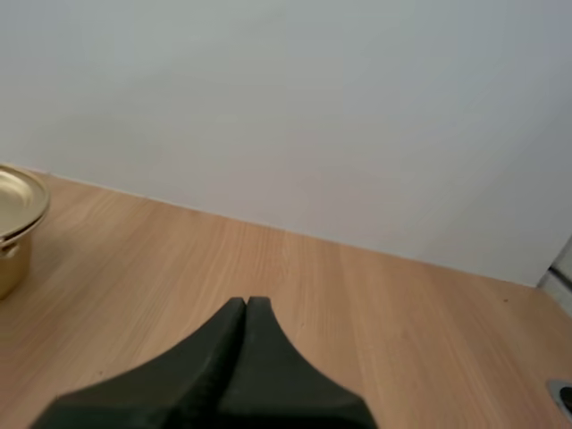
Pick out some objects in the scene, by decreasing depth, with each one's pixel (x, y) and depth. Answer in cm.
gray metal object: [555, 387]; 35.6 cm
gold metal pot: [24, 197]; 29.5 cm

